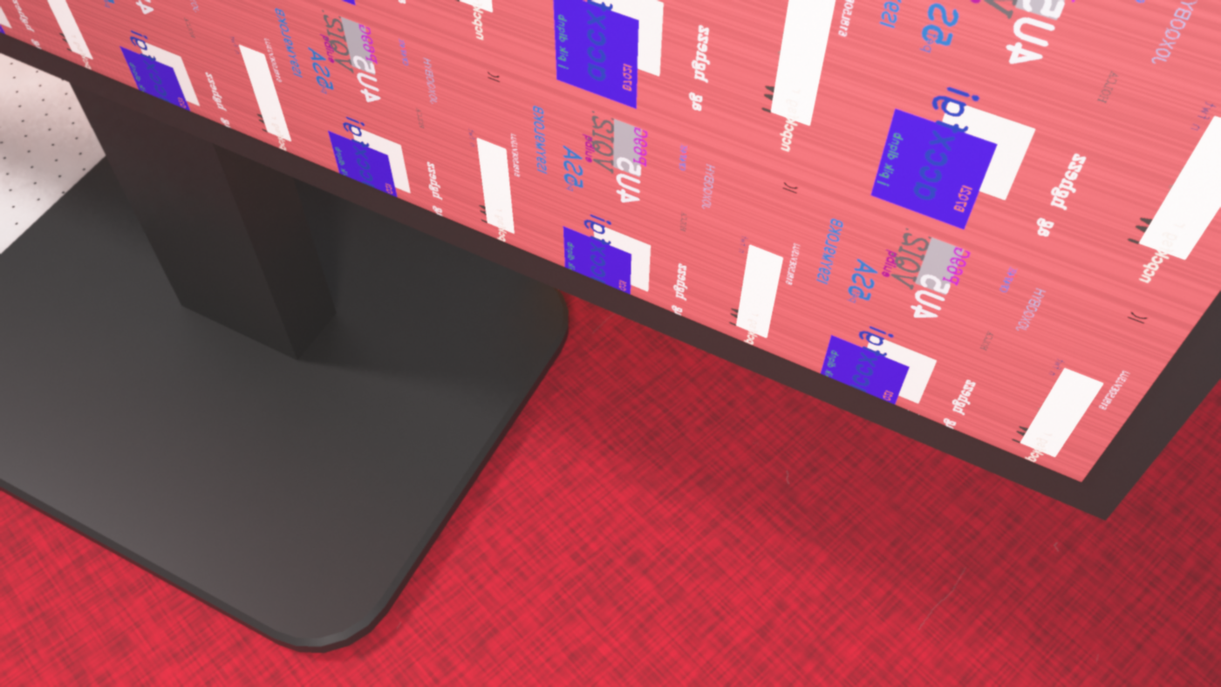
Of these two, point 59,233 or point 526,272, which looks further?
point 59,233

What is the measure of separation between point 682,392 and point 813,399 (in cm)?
4.9

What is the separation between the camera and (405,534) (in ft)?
1.275

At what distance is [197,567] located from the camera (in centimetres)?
38.2

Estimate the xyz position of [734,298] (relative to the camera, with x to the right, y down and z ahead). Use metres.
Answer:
(0.028, -0.010, 0.254)

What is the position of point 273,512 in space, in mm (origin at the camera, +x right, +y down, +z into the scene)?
(-115, 58, 393)

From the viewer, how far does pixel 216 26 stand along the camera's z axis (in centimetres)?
27.1

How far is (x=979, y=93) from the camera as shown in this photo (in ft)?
0.601

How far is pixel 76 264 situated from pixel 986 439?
1.187 feet

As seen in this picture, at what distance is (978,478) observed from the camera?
0.414 metres

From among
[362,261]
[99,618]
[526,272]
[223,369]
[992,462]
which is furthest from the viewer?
[362,261]

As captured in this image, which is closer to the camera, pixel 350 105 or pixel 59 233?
pixel 350 105

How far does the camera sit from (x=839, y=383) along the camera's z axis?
26.0cm

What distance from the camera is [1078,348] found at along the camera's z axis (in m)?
0.215

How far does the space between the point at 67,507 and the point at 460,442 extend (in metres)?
0.135

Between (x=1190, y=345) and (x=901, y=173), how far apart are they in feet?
0.194

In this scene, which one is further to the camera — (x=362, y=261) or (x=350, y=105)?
(x=362, y=261)

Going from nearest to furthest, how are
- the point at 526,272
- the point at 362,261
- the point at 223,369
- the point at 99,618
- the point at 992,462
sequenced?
the point at 992,462 < the point at 526,272 < the point at 99,618 < the point at 223,369 < the point at 362,261

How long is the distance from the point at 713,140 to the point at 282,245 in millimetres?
214

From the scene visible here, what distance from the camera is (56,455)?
405mm

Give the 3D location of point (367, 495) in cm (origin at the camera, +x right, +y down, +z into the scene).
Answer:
(-8.4, 5.3, 39.7)

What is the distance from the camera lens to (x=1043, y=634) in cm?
38.0

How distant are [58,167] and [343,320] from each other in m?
0.163
